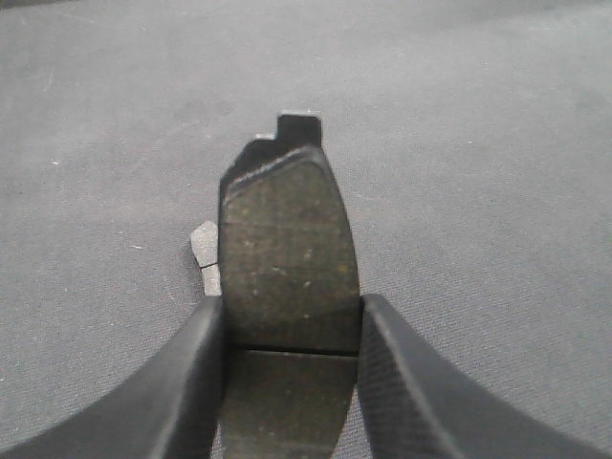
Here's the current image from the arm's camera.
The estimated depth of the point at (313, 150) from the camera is 112mm.
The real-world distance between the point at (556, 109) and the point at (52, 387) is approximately 554mm.
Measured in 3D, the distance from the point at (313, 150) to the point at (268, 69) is 528mm.
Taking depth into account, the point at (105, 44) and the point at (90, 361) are 490mm apart.
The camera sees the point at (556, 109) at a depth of 530mm.
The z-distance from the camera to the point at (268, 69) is 612mm.
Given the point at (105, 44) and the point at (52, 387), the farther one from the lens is the point at (105, 44).
